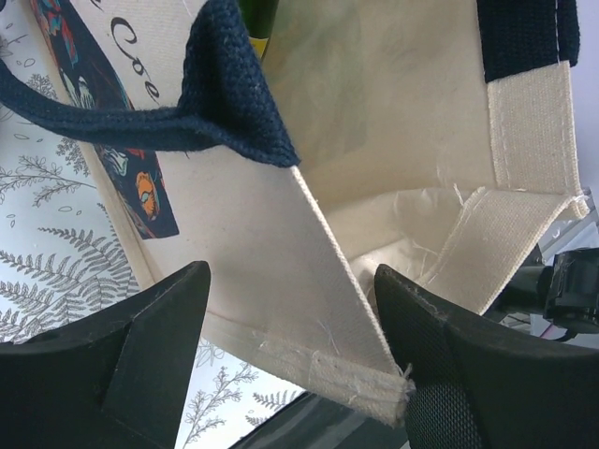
camera depth of point (74,221): 274 mm
point (480,204) distance from viewpoint: 157 mm
point (224,203) depth estimate: 123 mm
point (229,218) range from camera: 125 mm
est. distance point (32,204) to point (391,223): 251 mm
deeper object, point (320,384) vs point (32,204): point (32,204)
Distance (point (480,204), point (229,218)): 107 mm
range to point (391,223): 185 mm
